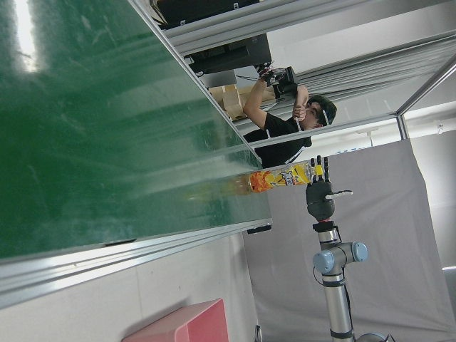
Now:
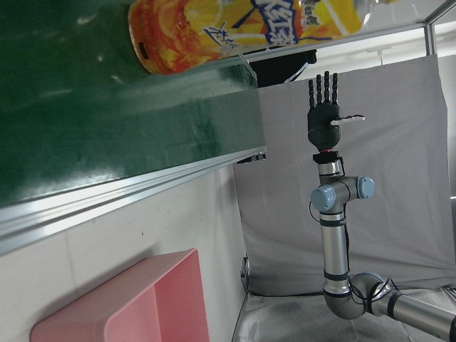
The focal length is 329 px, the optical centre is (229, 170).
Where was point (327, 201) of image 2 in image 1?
[327, 264]
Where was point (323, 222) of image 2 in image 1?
[325, 283]
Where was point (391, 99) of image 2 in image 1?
[376, 176]
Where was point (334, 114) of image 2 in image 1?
[328, 190]
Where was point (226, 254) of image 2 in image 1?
[241, 318]
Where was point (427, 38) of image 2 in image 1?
[400, 126]
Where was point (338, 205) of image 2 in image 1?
[336, 267]
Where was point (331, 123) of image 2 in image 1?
[326, 197]
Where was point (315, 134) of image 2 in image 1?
[313, 207]
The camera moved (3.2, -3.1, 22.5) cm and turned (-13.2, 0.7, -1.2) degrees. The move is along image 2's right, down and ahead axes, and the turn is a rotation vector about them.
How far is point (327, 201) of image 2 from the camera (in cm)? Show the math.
In image 1: (327, 264)
Lens distortion: small
Corrected for the turn = (327, 264) rotated by (13.2, -0.7, 1.2) degrees = (318, 187)
Disparity in y = 187 - 201 = -14 px
Pixels from centre = 187 - 170 = 17 px
Depth = (focal length * move down - pixels from centre * move ahead) / disparity = (329 * (-3.1) - 17 * 22.5) / (-14) = (-1019.9 - 382.5) / (-14) = -1402.4 / (-14) = 100.2 cm
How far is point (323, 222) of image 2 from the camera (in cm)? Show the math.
In image 1: (325, 283)
Lens distortion: small
Corrected for the turn = (325, 283) rotated by (13.2, -0.7, 1.2) degrees = (314, 205)
Disparity in y = 205 - 222 = -17 px
Pixels from centre = 205 - 170 = 35 px
Depth = (focal length * move down - pixels from centre * move ahead) / disparity = (329 * (-3.1) - 35 * 22.5) / (-17) = (-1019.9 - 787.5) / (-17) = -1807.4 / (-17) = 106.3 cm
